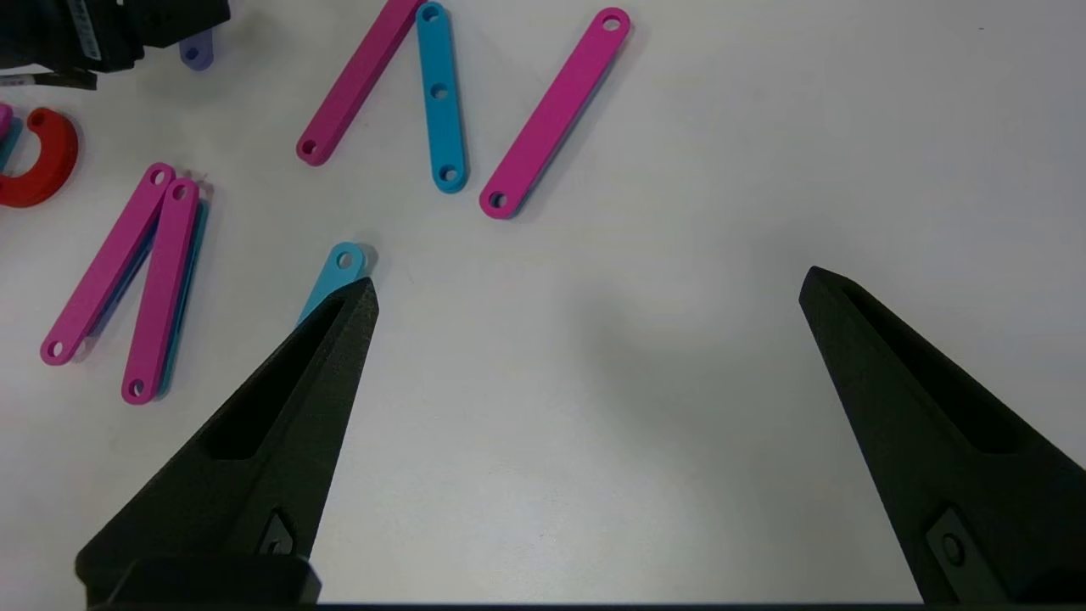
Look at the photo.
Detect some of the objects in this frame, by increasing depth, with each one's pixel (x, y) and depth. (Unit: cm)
- magenta plastic strip: [574, 86], 28.5 cm
- blue plastic strip: [345, 264], 29.4 cm
- blue plastic strip: [449, 159], 29.5 cm
- magenta plastic strip: [159, 301], 30.2 cm
- magenta plastic strip: [92, 294], 31.1 cm
- magenta plastic strip: [360, 75], 31.4 cm
- blue plastic strip: [197, 51], 34.0 cm
- red curved plastic piece: [58, 137], 34.4 cm

